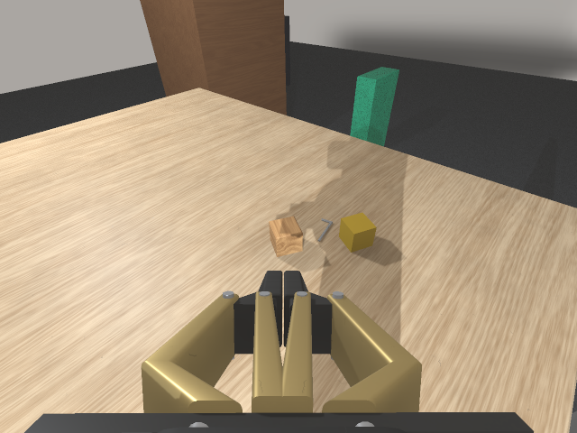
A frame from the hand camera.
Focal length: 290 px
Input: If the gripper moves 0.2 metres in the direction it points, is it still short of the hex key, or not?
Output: yes
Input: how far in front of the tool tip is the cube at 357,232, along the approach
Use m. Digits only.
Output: 0.217
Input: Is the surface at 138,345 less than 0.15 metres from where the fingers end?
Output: no
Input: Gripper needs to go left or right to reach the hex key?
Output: right
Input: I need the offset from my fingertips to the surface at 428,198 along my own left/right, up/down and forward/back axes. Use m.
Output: 0.242 right, 0.032 up, 0.332 forward
